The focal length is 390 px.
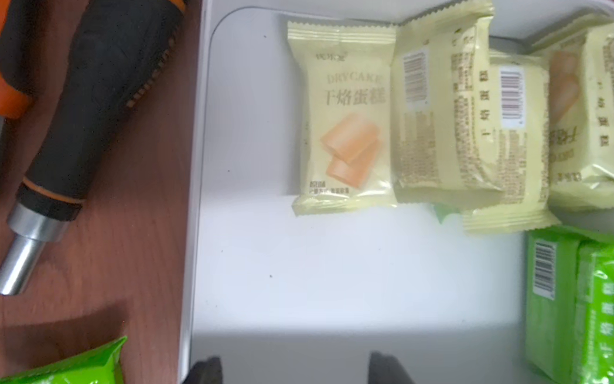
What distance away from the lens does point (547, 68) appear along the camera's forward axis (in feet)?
0.63

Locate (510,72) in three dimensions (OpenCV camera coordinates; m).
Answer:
(0.095, -0.053, 0.181)

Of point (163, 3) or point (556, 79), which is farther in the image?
point (556, 79)

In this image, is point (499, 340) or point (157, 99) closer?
point (157, 99)

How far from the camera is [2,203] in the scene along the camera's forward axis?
176 mm

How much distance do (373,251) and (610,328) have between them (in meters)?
0.10

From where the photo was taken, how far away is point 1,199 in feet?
0.57

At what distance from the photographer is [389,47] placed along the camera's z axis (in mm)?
193

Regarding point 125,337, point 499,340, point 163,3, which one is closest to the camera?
point 163,3

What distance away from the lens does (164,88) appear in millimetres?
187

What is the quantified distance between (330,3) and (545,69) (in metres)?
0.11

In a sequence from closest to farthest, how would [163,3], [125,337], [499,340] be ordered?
[163,3], [125,337], [499,340]

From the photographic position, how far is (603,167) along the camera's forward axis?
0.17 m

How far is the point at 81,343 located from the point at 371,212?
0.488 ft

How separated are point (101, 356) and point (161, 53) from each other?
0.12 meters

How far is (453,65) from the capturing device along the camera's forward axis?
0.17 metres

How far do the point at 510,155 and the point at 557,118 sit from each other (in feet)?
0.11

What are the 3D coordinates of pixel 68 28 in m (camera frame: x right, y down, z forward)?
(-0.113, -0.073, 0.176)

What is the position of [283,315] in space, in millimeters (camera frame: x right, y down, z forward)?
(-12, 56, 201)

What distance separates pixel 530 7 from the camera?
174 millimetres

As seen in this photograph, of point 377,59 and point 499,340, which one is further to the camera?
point 499,340

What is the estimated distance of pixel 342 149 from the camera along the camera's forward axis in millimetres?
187

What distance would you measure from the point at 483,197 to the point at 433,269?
0.05 metres
